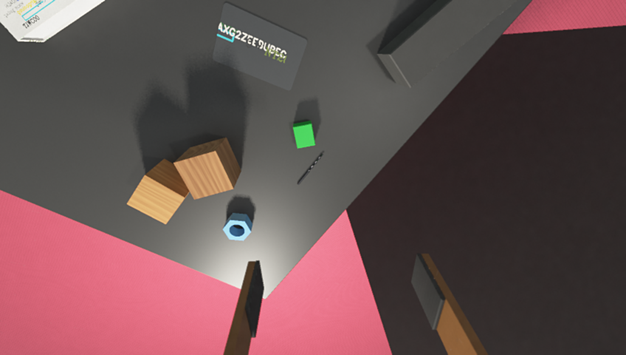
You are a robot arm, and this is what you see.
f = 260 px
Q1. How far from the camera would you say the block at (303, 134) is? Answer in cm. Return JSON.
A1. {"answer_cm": 29.3}

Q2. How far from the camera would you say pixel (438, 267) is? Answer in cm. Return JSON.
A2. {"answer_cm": 54.7}

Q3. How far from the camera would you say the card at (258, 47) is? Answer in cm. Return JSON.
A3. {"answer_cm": 26.3}

